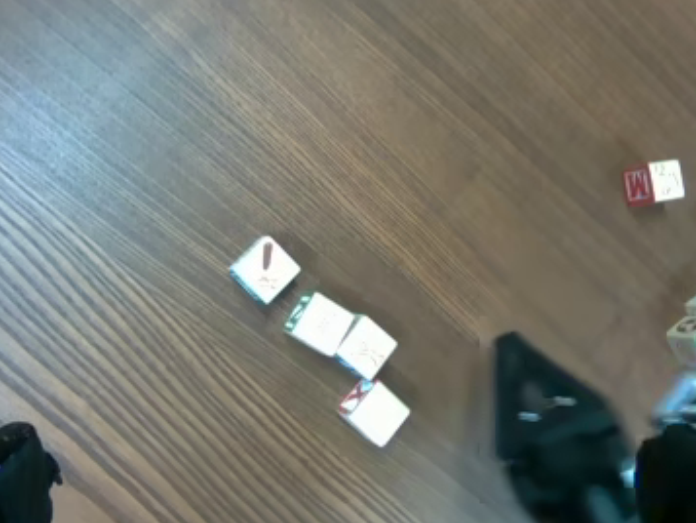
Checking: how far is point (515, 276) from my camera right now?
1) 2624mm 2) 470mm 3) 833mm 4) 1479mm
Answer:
2
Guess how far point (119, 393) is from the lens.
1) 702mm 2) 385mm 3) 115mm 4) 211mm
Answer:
2
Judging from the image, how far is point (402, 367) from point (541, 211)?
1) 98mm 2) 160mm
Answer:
2
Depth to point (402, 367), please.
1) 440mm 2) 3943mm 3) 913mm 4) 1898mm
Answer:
1
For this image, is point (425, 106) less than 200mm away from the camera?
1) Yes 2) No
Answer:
2
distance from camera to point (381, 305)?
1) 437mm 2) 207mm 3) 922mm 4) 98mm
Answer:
1
